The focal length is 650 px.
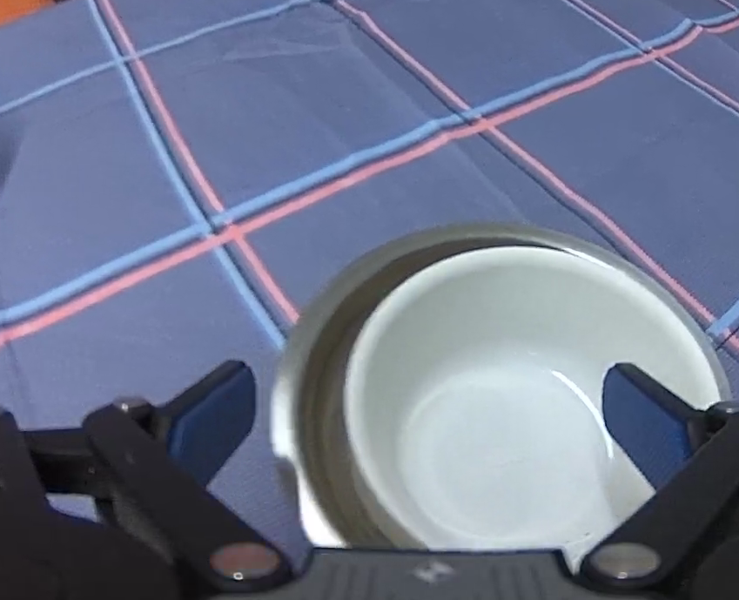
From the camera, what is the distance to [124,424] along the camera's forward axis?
0.094 meters

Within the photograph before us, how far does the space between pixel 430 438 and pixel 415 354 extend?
29 mm

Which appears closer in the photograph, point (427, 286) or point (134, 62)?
point (427, 286)

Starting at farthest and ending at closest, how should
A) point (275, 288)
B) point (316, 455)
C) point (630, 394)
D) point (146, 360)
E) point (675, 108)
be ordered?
point (675, 108)
point (275, 288)
point (146, 360)
point (316, 455)
point (630, 394)

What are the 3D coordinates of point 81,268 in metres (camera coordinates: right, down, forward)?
(-0.127, -0.010, 0.265)

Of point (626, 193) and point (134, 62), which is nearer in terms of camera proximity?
point (626, 193)

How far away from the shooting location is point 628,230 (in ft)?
0.926

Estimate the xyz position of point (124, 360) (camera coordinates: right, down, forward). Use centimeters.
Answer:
(-9.5, 2.5, 23.9)

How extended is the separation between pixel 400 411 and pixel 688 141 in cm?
23.6

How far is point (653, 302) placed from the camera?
0.623ft

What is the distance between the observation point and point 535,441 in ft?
0.683

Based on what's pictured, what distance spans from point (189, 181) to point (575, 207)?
18.4 centimetres

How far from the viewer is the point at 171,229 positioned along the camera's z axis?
0.279 meters

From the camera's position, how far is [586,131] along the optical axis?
325 mm

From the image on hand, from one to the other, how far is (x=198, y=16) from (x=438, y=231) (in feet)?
0.880

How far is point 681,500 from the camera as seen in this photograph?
0.229 feet

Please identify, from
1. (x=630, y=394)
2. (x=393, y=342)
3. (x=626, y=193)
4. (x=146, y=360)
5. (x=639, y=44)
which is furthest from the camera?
(x=639, y=44)

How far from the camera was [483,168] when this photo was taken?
0.306 meters

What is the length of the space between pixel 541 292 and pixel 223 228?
144 millimetres

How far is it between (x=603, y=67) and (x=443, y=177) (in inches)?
5.88

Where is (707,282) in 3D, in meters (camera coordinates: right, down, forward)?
(0.151, -0.005, 0.264)

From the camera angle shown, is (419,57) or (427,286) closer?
(427,286)

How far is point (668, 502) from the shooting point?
0.230 ft
